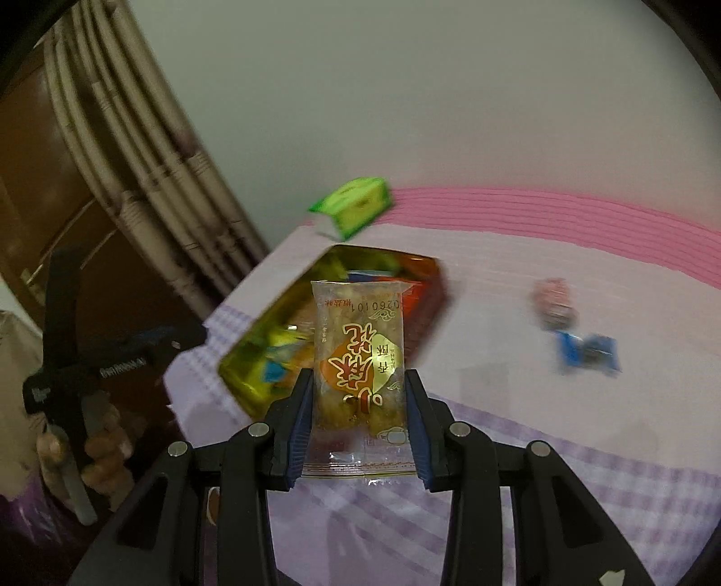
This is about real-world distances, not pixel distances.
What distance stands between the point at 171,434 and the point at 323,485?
4.190 feet

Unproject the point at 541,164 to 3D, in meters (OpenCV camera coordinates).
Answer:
(0.297, -0.232, 0.339)

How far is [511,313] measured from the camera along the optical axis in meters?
0.251

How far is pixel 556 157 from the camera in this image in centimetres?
31.2

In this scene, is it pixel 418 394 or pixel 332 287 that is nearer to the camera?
pixel 418 394

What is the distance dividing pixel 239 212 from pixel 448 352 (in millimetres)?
1025

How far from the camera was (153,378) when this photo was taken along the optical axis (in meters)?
0.979

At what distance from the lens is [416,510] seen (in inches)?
6.40

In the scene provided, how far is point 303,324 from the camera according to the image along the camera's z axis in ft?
1.073

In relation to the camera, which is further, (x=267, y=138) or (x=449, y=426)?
(x=267, y=138)

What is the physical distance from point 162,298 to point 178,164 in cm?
50.9

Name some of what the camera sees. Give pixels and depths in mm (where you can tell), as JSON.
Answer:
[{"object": "clear yellow snack packet", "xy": [358, 365]}, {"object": "blue candy", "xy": [586, 352], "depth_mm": 174}, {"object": "pink wrapped sweet", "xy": [554, 304], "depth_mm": 212}, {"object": "gold tin tray", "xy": [253, 361], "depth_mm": 330}, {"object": "green tissue box", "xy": [356, 212], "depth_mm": 467}]

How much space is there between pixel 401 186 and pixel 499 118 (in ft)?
0.876

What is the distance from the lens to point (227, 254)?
39.64 inches

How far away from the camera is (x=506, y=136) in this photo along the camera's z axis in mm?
342

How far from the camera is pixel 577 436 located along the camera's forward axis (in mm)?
148

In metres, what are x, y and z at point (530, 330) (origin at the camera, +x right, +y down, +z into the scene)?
(0.163, 0.023, 0.230)
